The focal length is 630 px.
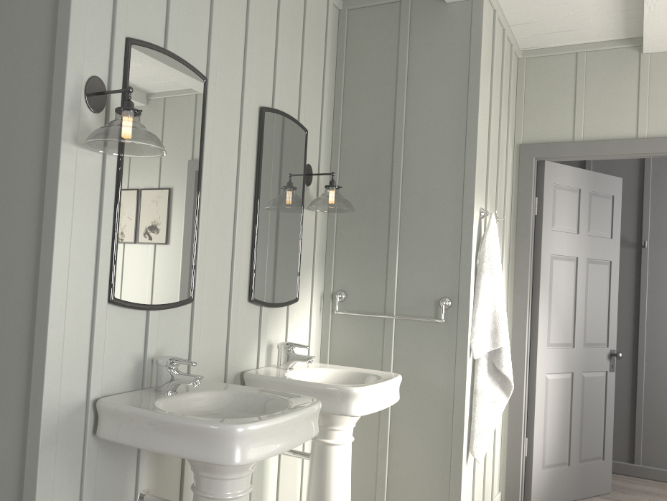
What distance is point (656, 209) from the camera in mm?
4826

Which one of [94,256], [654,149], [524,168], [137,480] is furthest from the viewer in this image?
[524,168]

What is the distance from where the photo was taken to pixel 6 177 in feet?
6.07

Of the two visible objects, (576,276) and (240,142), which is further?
(576,276)

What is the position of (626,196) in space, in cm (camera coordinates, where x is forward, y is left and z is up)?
(492, -220, 40)

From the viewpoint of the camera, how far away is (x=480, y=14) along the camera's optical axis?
308 cm

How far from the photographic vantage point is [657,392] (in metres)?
4.74

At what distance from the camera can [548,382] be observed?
156 inches

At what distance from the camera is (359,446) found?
319cm

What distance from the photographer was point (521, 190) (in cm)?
393

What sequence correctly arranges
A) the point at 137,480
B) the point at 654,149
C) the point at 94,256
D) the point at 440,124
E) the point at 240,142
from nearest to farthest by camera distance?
the point at 94,256 → the point at 137,480 → the point at 240,142 → the point at 440,124 → the point at 654,149

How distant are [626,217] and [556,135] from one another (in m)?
1.40

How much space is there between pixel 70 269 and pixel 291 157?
136 cm

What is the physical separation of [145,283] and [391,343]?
1.46 meters

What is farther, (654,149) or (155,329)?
(654,149)

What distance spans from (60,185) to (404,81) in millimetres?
1965

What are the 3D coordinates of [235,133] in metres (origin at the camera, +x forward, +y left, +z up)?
(2.54, 0.39, 0.47)

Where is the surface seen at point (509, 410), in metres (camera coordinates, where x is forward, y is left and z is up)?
(3.87, -1.05, -0.96)

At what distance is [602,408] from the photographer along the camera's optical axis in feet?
14.0

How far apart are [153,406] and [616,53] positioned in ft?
10.9

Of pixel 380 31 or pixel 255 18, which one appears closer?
pixel 255 18

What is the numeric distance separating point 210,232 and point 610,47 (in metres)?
2.73

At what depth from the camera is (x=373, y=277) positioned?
3223 millimetres
